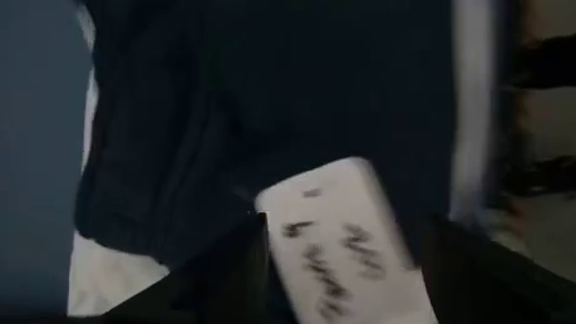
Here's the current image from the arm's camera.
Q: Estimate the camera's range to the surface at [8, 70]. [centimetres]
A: approx. 30.2cm
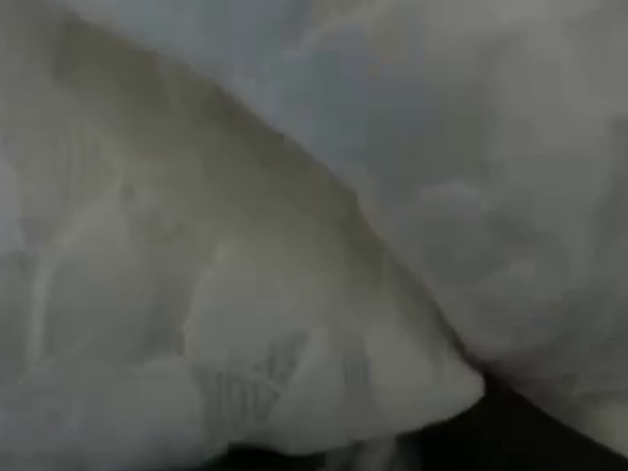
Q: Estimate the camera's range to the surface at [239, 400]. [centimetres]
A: approx. 6.9cm
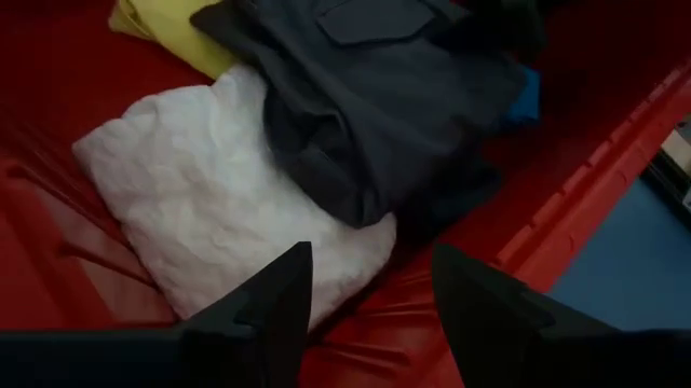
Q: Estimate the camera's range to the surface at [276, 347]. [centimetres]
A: approx. 6.6cm
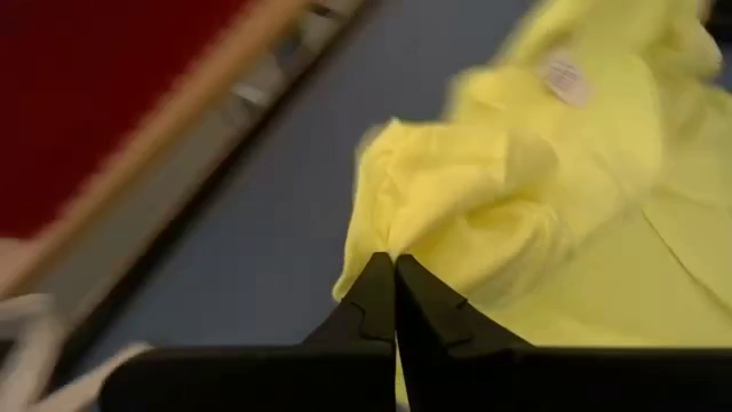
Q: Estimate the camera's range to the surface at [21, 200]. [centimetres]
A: approx. 36.6cm
